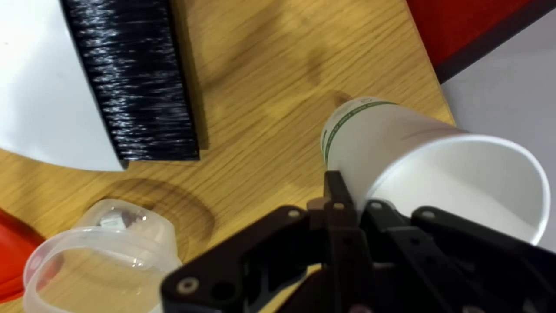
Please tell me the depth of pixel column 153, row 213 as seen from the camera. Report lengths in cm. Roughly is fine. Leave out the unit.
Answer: 31
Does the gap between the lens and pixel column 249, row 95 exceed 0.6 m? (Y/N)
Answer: N
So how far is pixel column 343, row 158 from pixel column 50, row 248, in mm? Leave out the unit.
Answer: 236
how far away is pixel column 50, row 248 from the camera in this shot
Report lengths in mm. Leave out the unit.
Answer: 247
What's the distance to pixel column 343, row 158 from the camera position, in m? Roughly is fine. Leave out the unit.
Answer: 0.17
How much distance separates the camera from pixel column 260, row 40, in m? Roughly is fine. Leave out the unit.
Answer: 0.26
